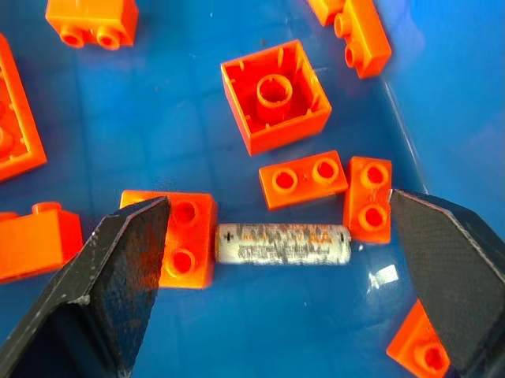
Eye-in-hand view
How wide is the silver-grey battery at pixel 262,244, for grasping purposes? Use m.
Something like 0.014 m.
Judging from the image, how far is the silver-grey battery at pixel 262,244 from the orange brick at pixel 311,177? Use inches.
My estimate is 1.2 in.
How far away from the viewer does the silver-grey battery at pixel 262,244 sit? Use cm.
Maybe 10.7 cm.
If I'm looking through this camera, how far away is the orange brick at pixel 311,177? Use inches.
The depth is 4.5 in.
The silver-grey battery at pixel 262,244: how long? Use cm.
4.6 cm or so.
